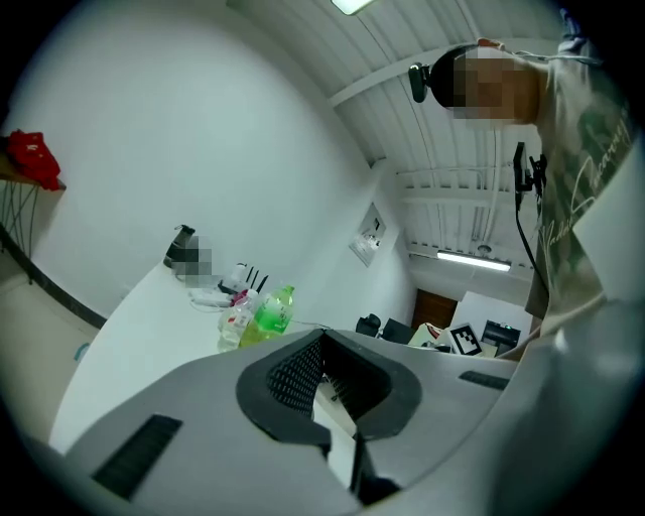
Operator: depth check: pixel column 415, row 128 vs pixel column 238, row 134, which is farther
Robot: pixel column 415, row 128
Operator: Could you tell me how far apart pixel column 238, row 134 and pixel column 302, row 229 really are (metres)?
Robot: 0.886
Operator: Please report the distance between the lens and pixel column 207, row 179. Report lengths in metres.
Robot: 0.774
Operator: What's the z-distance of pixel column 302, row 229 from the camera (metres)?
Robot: 1.309
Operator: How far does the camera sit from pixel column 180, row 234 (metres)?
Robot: 0.649
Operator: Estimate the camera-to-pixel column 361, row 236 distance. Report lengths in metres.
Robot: 1.529
